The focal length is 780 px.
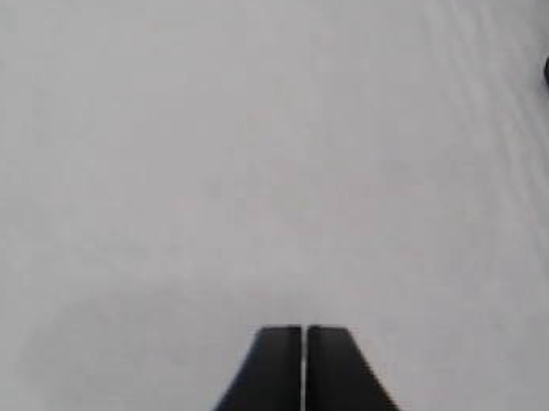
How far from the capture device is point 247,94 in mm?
292

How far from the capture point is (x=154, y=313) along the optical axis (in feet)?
0.780

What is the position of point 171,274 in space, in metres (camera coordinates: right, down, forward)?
(-0.032, 0.021, 0.246)

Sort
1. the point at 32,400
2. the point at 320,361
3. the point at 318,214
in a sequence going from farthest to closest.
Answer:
the point at 318,214, the point at 32,400, the point at 320,361

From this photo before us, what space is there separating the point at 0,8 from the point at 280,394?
254 mm

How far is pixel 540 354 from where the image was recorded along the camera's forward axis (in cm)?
24.3

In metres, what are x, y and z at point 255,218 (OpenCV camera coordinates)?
(-0.006, 0.004, 0.261)

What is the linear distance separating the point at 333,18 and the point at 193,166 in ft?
0.317

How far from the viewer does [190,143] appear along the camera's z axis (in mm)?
276

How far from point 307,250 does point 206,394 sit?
2.28 inches

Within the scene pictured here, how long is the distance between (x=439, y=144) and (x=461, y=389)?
0.309 ft

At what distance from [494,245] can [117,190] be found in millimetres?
128

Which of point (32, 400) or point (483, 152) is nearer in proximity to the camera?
point (32, 400)

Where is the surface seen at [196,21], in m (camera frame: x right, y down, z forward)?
(-0.031, -0.074, 0.311)

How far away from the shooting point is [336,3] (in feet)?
1.068

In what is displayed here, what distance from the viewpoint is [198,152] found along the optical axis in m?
0.274

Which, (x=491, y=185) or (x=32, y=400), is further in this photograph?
(x=491, y=185)

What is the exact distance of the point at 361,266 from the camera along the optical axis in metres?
0.254

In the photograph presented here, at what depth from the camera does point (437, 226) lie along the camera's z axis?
266mm

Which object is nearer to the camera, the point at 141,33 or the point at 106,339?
the point at 106,339

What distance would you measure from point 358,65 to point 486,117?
5.4 cm

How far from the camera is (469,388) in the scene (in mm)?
234

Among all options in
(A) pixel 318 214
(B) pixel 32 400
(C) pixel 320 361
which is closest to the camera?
(C) pixel 320 361
